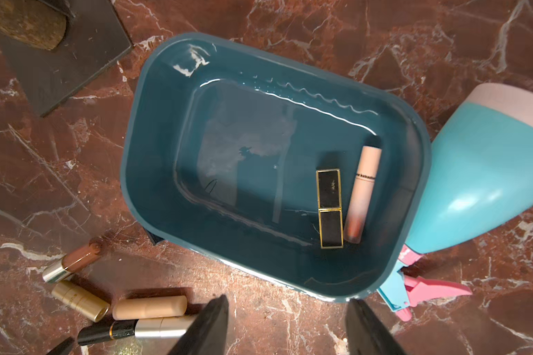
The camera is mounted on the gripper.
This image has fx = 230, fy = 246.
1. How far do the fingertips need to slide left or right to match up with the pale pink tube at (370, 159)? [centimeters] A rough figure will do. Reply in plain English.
8 cm to the right to line up with the pale pink tube at (370, 159).
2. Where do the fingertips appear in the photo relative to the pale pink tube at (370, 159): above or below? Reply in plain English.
In the photo, the fingertips are below the pale pink tube at (370, 159).
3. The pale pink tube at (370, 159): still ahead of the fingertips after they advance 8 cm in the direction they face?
Yes.
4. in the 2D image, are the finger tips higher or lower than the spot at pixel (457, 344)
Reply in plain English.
The finger tips are higher in the 2D image.
